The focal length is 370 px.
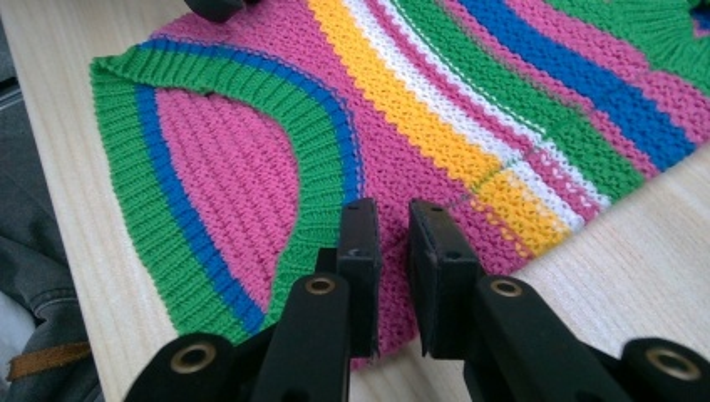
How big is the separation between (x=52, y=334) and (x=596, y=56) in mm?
296

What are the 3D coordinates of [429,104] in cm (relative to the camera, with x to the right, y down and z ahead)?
(2.4, -3.0, 11.5)

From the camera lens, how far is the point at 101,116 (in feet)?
0.461

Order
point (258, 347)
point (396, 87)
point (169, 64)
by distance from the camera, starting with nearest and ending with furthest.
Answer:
point (258, 347) < point (396, 87) < point (169, 64)

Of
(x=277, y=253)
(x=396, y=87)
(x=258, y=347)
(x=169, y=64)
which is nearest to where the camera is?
(x=258, y=347)

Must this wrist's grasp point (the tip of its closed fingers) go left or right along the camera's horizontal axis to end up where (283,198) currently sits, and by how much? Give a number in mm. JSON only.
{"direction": "left", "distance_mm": 30}

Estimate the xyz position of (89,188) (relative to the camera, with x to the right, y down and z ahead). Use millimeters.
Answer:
(-103, -5, 141)

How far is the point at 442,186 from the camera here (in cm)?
9.9

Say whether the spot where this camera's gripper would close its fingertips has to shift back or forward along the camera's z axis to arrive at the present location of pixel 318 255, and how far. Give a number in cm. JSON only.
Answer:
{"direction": "back", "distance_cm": 3.0}

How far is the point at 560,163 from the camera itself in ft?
0.384

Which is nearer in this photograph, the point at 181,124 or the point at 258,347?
the point at 258,347

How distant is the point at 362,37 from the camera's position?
136mm

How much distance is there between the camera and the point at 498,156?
0.393ft

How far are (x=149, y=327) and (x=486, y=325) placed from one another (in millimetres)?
109

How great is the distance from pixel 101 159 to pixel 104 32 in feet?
0.231

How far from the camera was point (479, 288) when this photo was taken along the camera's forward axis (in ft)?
0.216

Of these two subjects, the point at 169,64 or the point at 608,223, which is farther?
the point at 169,64

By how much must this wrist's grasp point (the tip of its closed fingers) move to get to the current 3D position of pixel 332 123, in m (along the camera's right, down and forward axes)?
(-0.016, -0.031, 0.004)

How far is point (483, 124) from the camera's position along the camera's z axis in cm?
12.5

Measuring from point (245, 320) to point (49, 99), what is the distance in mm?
144

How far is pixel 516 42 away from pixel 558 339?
118 millimetres

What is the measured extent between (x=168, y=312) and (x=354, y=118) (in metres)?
0.087

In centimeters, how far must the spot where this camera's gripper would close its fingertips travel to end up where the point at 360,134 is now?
2.8

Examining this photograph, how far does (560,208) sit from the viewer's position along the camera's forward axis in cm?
11.3

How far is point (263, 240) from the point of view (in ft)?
0.334

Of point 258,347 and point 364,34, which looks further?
point 364,34

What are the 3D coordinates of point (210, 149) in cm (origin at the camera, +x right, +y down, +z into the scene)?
(-4.9, -1.7, 12.3)
